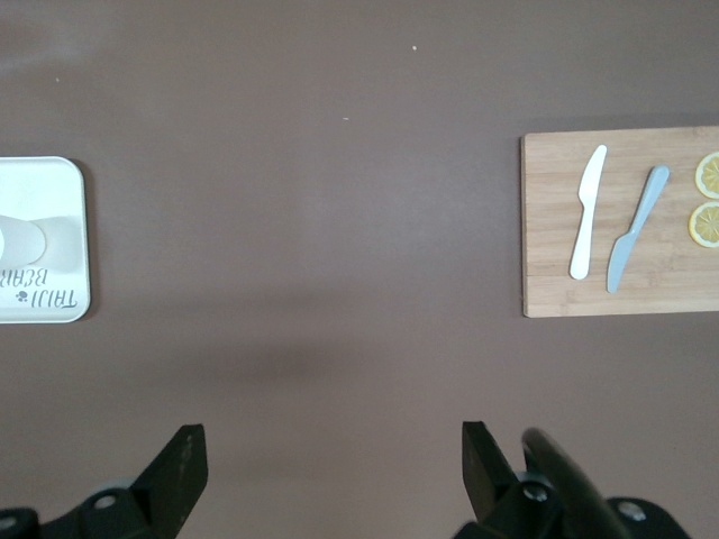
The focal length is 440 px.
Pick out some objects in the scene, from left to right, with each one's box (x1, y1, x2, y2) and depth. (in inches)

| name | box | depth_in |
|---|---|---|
| white cup | [0, 216, 46, 270] | 21.1 |
| white tray | [0, 156, 90, 323] | 22.7 |
| wooden cutting board | [522, 127, 719, 317] | 22.1 |
| white knife | [570, 145, 608, 280] | 21.8 |
| light blue knife | [607, 165, 670, 293] | 21.6 |

